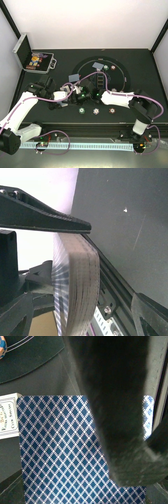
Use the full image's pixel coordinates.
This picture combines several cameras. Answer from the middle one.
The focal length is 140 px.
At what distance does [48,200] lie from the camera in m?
0.497

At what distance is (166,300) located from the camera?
192 mm

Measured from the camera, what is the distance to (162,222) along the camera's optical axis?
0.192 metres

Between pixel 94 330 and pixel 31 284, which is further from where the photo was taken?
pixel 94 330

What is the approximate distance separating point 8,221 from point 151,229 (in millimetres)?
195

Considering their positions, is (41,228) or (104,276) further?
(104,276)

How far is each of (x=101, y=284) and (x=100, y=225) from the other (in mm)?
137

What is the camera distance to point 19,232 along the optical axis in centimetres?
52.7

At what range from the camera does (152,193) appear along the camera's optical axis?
20.2 centimetres

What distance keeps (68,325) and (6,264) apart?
85 millimetres

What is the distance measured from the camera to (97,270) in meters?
0.070

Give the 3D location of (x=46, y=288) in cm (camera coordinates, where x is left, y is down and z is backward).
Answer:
(3.9, 3.8, -14.0)

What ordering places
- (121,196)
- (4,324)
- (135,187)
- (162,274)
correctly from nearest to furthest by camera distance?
(4,324)
(162,274)
(135,187)
(121,196)

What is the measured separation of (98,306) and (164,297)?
0.174 meters

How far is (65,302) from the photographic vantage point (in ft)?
0.250

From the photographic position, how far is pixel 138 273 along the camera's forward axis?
0.763 ft

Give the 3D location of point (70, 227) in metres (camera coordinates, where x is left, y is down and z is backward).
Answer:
(0.009, -0.017, -0.095)

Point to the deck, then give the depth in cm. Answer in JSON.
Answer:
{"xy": [77, 283], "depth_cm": 6.8}
